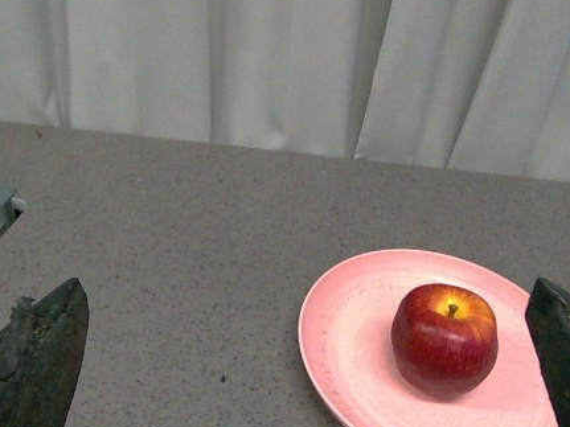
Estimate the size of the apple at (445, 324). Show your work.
True size ≈ 8.3 cm
Edges: (445, 284), (445, 398)
Size in pixels = 398 - 284 = 114 px
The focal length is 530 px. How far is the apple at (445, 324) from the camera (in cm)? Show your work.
Distance = focal length · true size / size in pixels = 530 · 8.3 / 114 = 38.6 cm
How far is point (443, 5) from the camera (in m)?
0.597
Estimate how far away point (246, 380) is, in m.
0.413
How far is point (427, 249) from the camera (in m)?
0.569
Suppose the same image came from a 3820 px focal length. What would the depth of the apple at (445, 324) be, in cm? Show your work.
Distance = focal length · true size / size in pixels = 3820 · 8.3 / 114 = 278.1 cm
